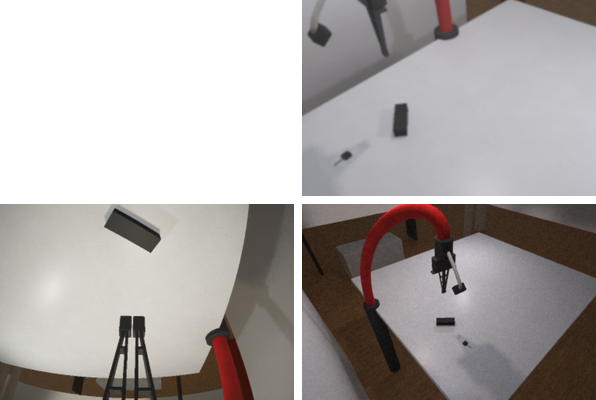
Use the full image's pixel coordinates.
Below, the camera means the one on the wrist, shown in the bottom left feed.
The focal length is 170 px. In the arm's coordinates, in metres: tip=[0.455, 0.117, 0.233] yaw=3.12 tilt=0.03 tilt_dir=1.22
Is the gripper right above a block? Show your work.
Block: pixel (132, 230)
Where the gripper would land: (136, 235)
Gap right in the image ≈ -0.006 m
Gap up in the image ≈ 0.008 m
Image right, in the arm's axes = (cos(yaw), sin(yaw)) = (cos(3.12), sin(3.12)) = (-1.000, 0.022)
Image up, in the arm's axes = (-sin(yaw), cos(yaw)) = (-0.022, -1.000)
Move = gap right × image right + gap up × image up = -0.006 × (-1.000, 0.022) + 0.008 × (-0.022, -1.000) = (0.006, -0.008) m
Target = tip + move = (0.455, 0.117) + (0.006, -0.008) = (0.461, 0.109) m
Length of the move = √(0.006² + (-0.008)²) = 0.010 m
Lined up (within 0.02 m)? 0.010 < 0.02, so yes
